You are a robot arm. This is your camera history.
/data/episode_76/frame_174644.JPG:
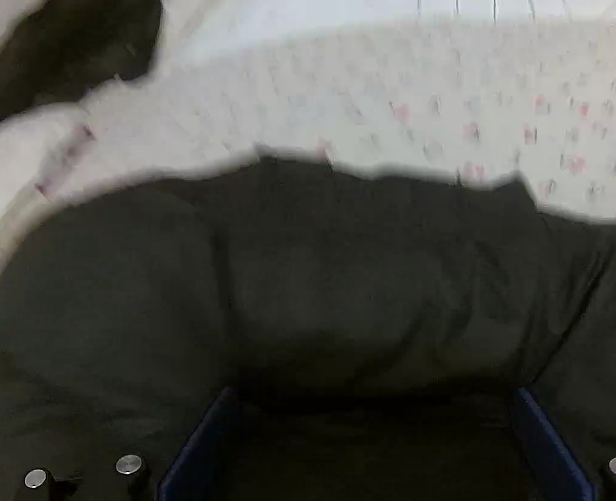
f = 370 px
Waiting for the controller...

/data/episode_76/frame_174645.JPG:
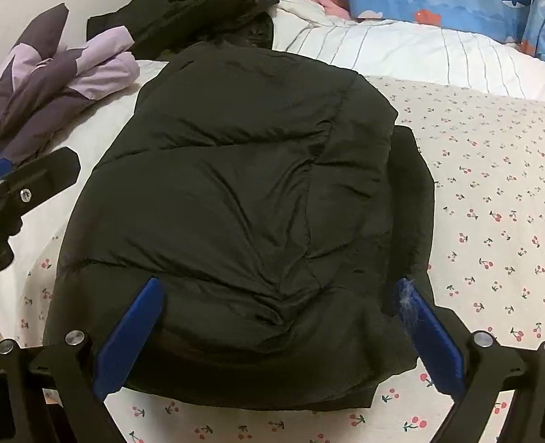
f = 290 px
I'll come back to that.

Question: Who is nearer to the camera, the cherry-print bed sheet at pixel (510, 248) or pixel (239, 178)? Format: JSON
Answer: {"estimate": "pixel (239, 178)"}

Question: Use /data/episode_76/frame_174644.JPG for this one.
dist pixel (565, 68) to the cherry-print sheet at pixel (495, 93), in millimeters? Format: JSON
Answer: {"estimate_mm": 93}

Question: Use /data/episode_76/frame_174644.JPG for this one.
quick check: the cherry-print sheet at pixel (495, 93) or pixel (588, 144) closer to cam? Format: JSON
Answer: {"estimate": "pixel (588, 144)"}

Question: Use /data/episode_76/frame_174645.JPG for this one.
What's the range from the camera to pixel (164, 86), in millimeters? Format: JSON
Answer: {"estimate_mm": 259}

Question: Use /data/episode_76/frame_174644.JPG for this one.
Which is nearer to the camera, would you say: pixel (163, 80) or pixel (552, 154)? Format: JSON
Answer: {"estimate": "pixel (552, 154)"}

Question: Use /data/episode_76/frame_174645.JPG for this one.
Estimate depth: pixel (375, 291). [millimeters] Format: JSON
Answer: {"estimate_mm": 165}

